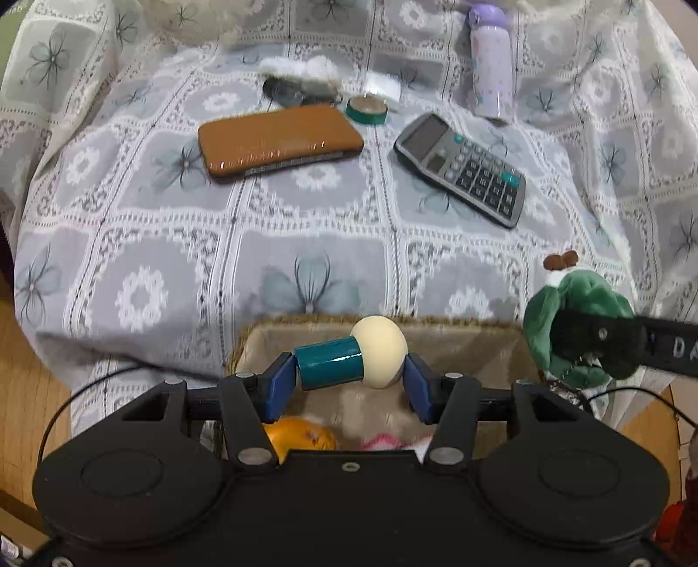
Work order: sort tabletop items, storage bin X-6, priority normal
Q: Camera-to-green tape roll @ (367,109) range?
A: 0.33 metres
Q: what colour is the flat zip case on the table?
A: brown
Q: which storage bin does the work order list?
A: The work order lists storage bin X-6.
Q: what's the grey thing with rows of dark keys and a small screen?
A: a calculator
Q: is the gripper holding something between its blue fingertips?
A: yes, it is
